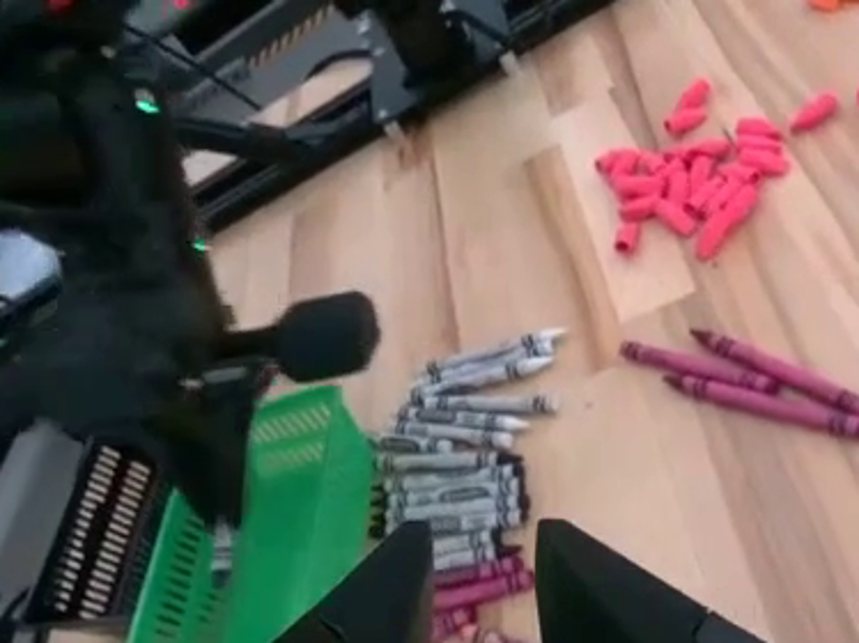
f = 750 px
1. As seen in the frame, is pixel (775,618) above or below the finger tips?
below
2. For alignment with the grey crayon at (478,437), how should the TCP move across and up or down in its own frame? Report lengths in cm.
right by 2.1 cm, down by 9.3 cm
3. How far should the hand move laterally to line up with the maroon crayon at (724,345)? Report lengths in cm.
right by 13.3 cm
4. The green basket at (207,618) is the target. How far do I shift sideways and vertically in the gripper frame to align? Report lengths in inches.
left by 5.1 in, down by 7.7 in
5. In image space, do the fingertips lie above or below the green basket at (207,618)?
above
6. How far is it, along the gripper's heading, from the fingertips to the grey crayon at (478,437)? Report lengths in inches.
about 10.7 in
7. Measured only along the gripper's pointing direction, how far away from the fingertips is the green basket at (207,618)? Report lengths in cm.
about 25.5 cm
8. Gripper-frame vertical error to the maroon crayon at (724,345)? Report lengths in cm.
down by 3.5 cm
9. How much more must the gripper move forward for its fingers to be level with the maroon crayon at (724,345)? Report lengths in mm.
about 245 mm
